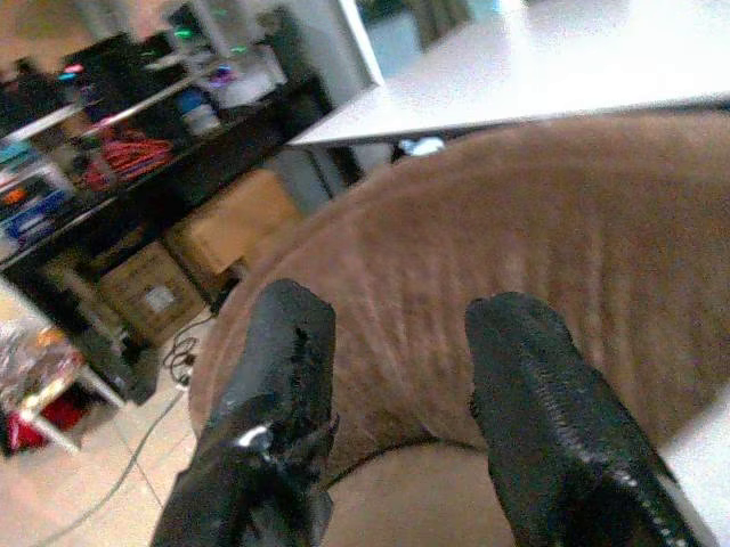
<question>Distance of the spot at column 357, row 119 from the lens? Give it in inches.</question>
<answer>35.0 inches.</answer>
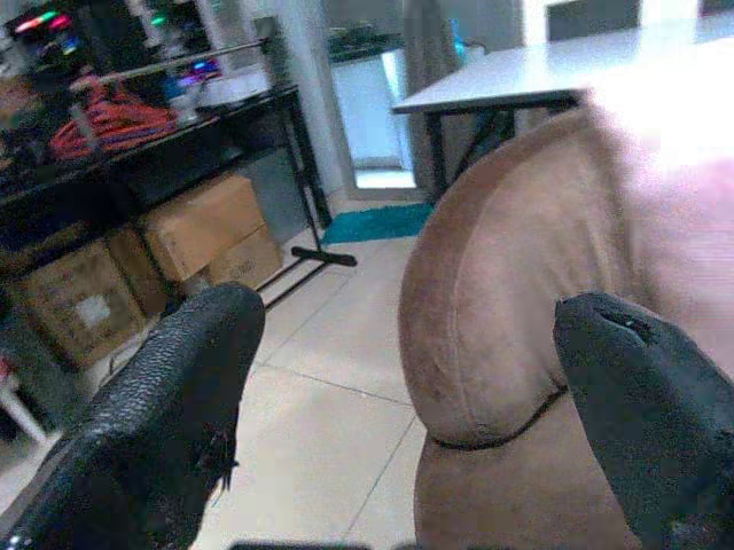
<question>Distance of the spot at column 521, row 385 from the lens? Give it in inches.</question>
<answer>23.6 inches.</answer>
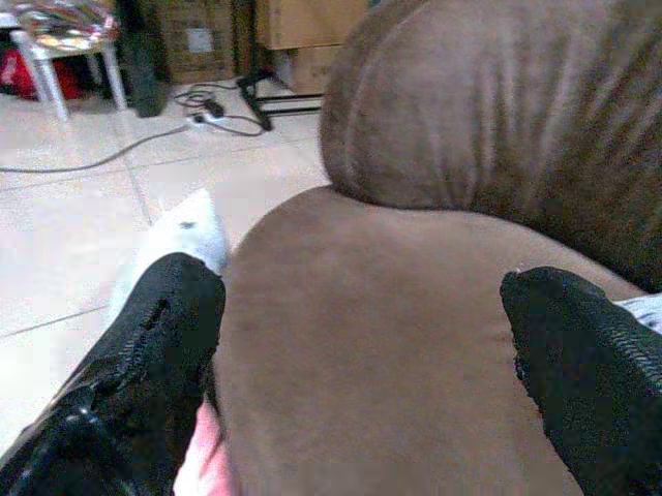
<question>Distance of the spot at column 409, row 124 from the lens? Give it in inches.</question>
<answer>21.2 inches.</answer>
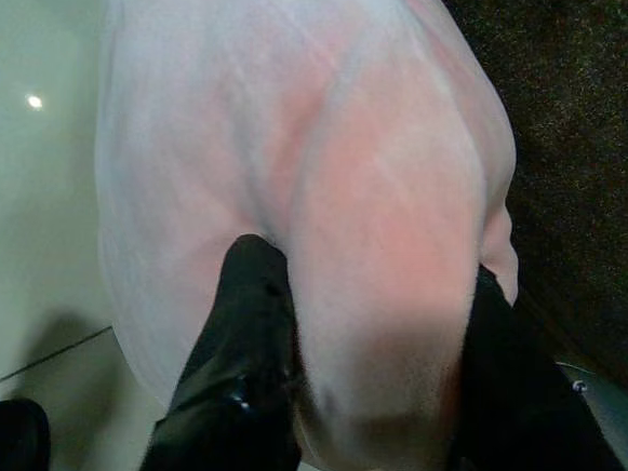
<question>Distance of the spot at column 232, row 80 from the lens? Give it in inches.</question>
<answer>3.6 inches.</answer>
